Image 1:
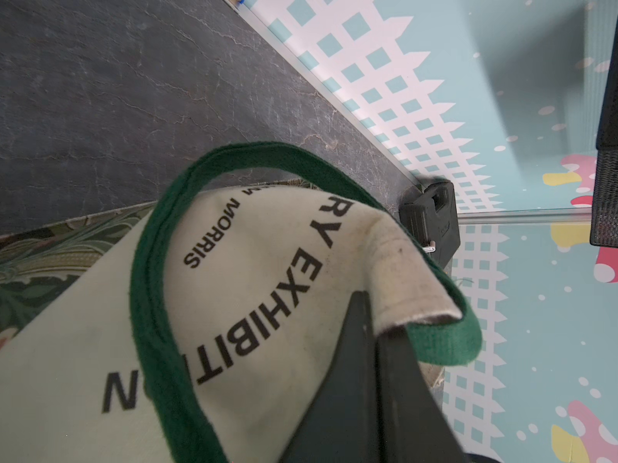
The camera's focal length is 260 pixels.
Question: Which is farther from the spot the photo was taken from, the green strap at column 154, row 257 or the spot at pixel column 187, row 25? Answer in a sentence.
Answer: Of the two, the green strap at column 154, row 257 and the spot at pixel column 187, row 25, the farther is the spot at pixel column 187, row 25.

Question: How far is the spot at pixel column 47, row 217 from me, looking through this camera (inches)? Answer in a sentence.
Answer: Looking through the camera, the spot at pixel column 47, row 217 is about 8.4 inches away.

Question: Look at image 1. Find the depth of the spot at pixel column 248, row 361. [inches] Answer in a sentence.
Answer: The range from the camera to the spot at pixel column 248, row 361 is 4.4 inches.

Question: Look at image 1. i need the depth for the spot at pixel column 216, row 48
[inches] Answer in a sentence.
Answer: The picture puts the spot at pixel column 216, row 48 at a depth of 13.5 inches.

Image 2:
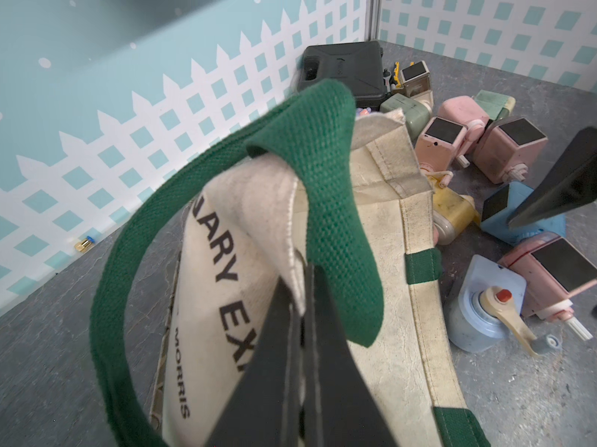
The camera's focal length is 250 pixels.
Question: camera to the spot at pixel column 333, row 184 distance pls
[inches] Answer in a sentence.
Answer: The spot at pixel column 333, row 184 lies at roughly 3.4 inches from the camera.

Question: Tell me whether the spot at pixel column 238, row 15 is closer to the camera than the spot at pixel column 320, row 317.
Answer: No

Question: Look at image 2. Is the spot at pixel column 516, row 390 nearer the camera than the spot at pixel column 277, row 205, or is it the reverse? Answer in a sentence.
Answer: For the spot at pixel column 516, row 390 versus the spot at pixel column 277, row 205, closer to the camera is the spot at pixel column 277, row 205.

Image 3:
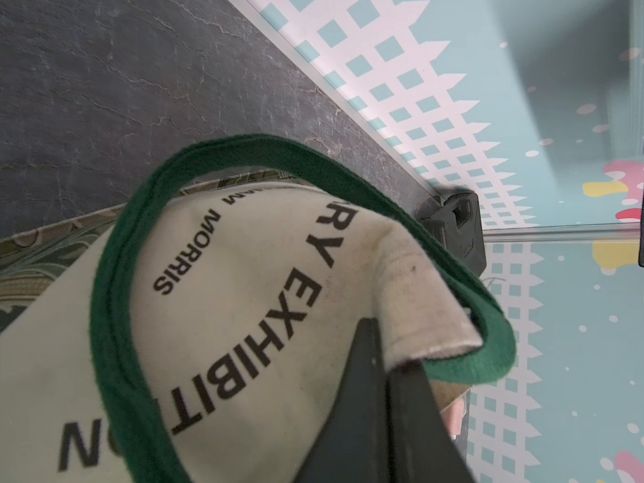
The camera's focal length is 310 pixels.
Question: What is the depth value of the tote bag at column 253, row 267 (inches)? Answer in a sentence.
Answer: Measured from the camera, the tote bag at column 253, row 267 is 4.9 inches away.

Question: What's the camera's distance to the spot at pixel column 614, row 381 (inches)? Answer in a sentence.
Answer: From where the picture was taken, the spot at pixel column 614, row 381 is about 27.4 inches away.

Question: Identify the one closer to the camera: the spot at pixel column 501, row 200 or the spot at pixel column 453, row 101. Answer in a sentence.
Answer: Weighing the spot at pixel column 501, row 200 against the spot at pixel column 453, row 101 for camera distance, the nearer is the spot at pixel column 453, row 101.

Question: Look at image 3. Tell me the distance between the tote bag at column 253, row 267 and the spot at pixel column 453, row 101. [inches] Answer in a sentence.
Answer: The distance of the tote bag at column 253, row 267 from the spot at pixel column 453, row 101 is about 18.1 inches.

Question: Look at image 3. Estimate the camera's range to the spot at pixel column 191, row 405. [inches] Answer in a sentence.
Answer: The distance between the camera and the spot at pixel column 191, row 405 comes out to 4.0 inches.

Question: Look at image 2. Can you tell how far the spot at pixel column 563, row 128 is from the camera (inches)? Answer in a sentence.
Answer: The picture puts the spot at pixel column 563, row 128 at a depth of 20.4 inches.

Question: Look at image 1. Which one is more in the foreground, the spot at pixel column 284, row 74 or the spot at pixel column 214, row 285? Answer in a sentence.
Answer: Of the spot at pixel column 214, row 285 and the spot at pixel column 284, row 74, the one nearer the lens is the spot at pixel column 214, row 285.

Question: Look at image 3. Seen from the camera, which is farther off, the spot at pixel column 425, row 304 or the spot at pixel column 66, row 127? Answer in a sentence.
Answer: Comparing the spot at pixel column 425, row 304 with the spot at pixel column 66, row 127, the object at greater depth is the spot at pixel column 66, row 127.

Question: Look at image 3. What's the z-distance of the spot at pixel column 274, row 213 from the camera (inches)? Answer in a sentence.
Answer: The picture puts the spot at pixel column 274, row 213 at a depth of 5.1 inches.

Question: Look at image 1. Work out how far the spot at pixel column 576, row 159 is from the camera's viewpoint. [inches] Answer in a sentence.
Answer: The picture puts the spot at pixel column 576, row 159 at a depth of 18.4 inches.

